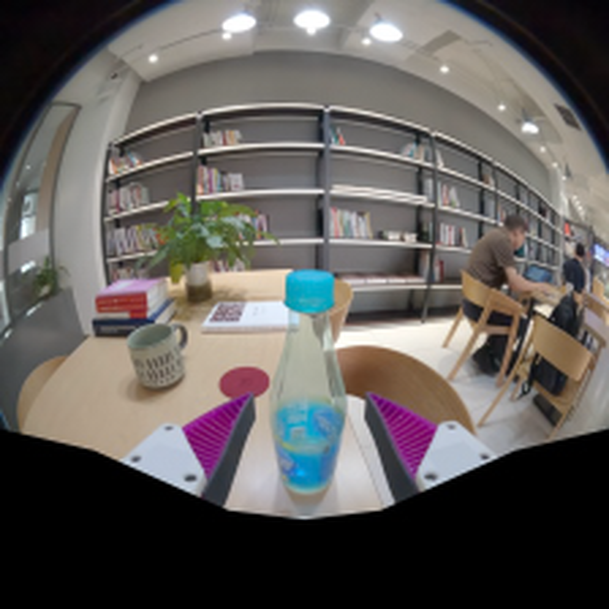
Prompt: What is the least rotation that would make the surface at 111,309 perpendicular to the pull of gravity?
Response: ~80 degrees.

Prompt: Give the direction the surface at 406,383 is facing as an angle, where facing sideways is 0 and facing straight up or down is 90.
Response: ~18 degrees.

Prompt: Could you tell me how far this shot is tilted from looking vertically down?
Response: ~69 degrees.

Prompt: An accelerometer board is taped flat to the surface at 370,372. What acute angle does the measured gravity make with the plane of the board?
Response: ~11 degrees.

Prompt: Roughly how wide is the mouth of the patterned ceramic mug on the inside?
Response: ~8.8 cm.

